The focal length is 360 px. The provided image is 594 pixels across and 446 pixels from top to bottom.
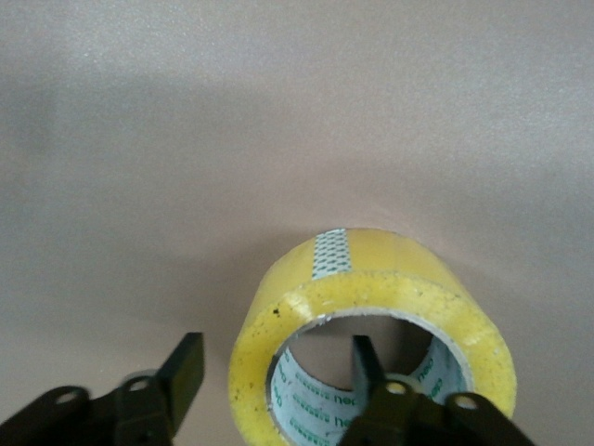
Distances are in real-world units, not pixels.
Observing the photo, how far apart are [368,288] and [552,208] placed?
3.83 inches

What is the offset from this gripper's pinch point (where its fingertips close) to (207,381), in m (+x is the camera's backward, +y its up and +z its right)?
(-0.034, -0.023, -0.041)

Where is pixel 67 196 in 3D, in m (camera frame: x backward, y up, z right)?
(-0.173, 0.015, -0.113)

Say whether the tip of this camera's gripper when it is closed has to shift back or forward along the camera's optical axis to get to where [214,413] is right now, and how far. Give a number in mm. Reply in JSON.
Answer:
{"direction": "forward", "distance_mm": 40}

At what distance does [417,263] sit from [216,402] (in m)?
0.142

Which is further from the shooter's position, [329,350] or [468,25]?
[329,350]

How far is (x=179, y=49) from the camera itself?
14.9 cm

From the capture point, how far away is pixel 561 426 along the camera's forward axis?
0.187 m

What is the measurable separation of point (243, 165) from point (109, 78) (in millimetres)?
69

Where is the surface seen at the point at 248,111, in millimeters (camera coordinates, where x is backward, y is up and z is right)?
(-154, 50, -22)

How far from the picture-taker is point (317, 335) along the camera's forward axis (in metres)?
0.184

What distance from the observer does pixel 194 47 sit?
0.149m

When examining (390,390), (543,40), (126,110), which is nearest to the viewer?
(390,390)

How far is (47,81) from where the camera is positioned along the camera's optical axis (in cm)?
15.8

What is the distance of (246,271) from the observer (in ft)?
0.579

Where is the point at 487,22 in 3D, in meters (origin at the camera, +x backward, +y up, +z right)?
(-0.137, 0.079, 0.072)

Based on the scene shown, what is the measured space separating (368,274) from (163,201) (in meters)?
0.104

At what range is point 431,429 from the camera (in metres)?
0.101

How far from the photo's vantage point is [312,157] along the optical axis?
0.158m

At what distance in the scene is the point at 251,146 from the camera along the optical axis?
15.9cm

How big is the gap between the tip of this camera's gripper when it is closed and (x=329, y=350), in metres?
0.034

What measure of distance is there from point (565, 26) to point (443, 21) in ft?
0.148

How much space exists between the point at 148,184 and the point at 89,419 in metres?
0.099

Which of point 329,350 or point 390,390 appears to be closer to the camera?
point 390,390

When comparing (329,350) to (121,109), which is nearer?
(121,109)

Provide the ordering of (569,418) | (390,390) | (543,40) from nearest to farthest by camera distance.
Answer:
(390,390) → (543,40) → (569,418)

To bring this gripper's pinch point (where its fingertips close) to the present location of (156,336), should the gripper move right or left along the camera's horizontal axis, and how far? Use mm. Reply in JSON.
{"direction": "left", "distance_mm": 67}
